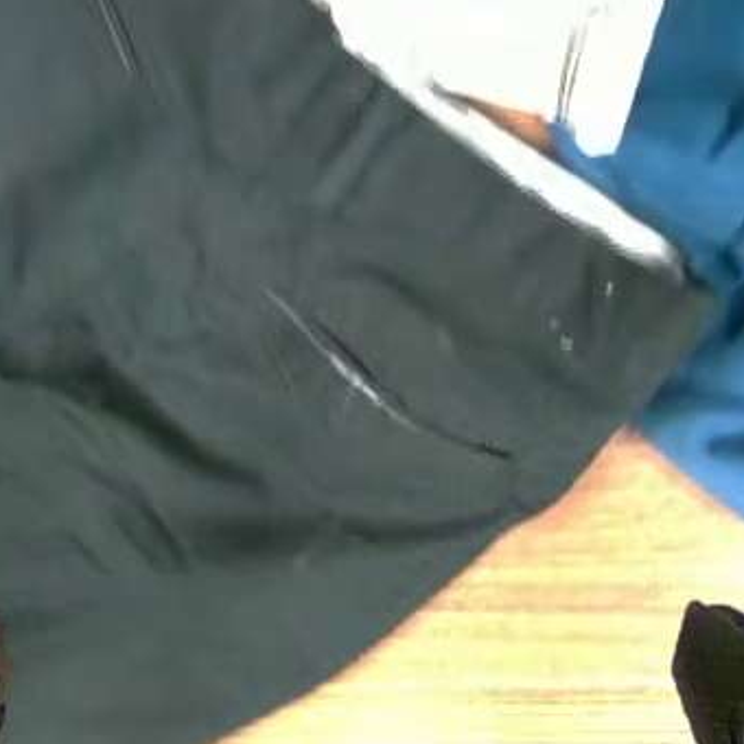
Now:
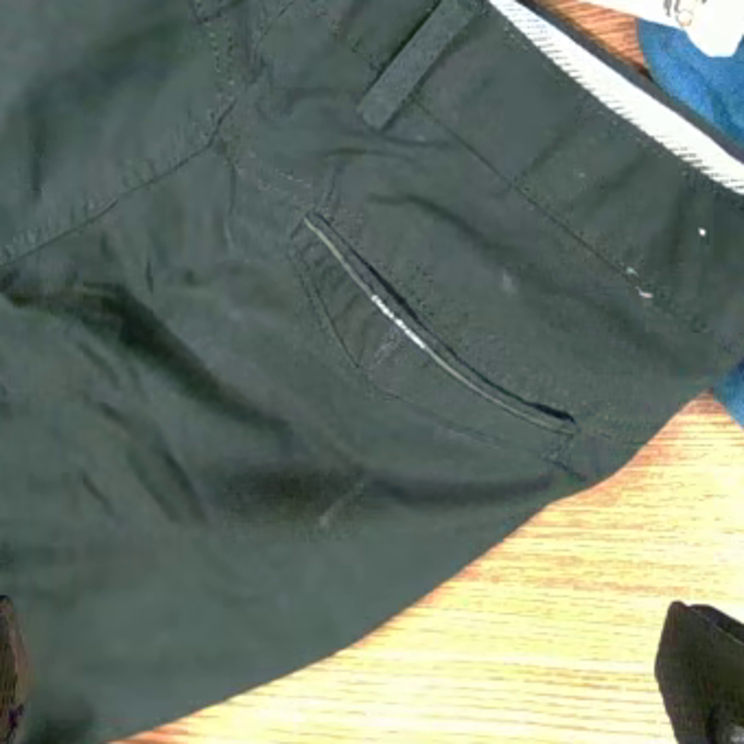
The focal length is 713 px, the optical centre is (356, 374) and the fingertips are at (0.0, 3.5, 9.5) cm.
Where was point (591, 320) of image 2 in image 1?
[522, 369]
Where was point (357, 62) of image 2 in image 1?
[307, 156]
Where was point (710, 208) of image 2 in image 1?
[613, 267]
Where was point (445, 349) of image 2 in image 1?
[397, 400]
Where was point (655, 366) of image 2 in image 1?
[580, 406]
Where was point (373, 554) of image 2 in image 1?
[346, 590]
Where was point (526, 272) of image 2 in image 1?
[463, 329]
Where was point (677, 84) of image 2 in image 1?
[580, 162]
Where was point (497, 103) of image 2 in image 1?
[429, 186]
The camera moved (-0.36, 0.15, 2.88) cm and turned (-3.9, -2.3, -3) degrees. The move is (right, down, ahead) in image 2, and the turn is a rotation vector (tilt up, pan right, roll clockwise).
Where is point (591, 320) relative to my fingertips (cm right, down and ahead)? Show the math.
In image 1: (522, 369)
Lens distortion: small
With the camera's turn undone = (522, 369) rotated by (3.9, 2.3, 3) degrees = (554, 330)
Disparity in x = 554 - 591 = -37 px
Pixels from centre = 554 - 356 = 198 px
Depth = (focal length * move right - pixels from centre * move ahead) / disparity = (713 * (-0.36) - 198 * 2.88) / (-37) = (-256.68 - 570.24) / (-37) = -826.92 / (-37) = 22.3 cm
Right of the camera = (x - centre x) * depth / focal length = (591 - 356) * 22.3 / 713 = 7.3 cm
Down from the camera = (y - centre y) * depth / focal length = (320 - 374) * 22.3 / 713 = -1.7 cm
Offset = (right, down, depth) - fingertips = (7.3, -1.7, 22.3) - (0.0, 3.5, 9.5) = (7.3, -5.2, 12.8) cm
Between the fingers? no
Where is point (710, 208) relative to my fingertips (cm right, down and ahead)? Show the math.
In image 1: (613, 267)
Lens distortion: small
With the camera's turn undone = (613, 267) rotated by (3.9, 2.3, 3) degrees = (656, 230)
Disparity in x = 656 - 710 = -54 px
Pixels from centre = 656 - 356 = 300 px
Depth = (focal length * move right - pixels from centre * move ahead) / disparity = (713 * (-0.36) - 300 * 2.88) / (-54) = (-256.68 - 864) / (-54) = -1120.68 / (-54) = 20.8 cm
Right of the camera = (x - centre x) * depth / focal length = (710 - 356) * 20.8 / 713 = 10.3 cm
Down from the camera = (y - centre y) * depth / focal length = (208 - 374) * 20.8 / 713 = -4.8 cm
Offset = (right, down, depth) - fingertips = (10.3, -4.8, 20.8) - (0.0, 3.5, 9.5) = (10.3, -8.3, 11.3) cm
Between the fingers? no
